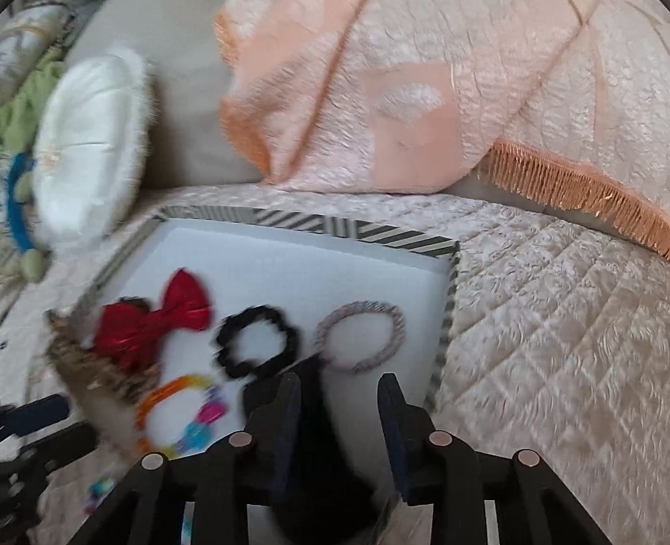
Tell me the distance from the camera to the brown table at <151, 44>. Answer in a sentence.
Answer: I can't tell, because I don't see any brown table.
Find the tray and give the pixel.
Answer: <379, 240>
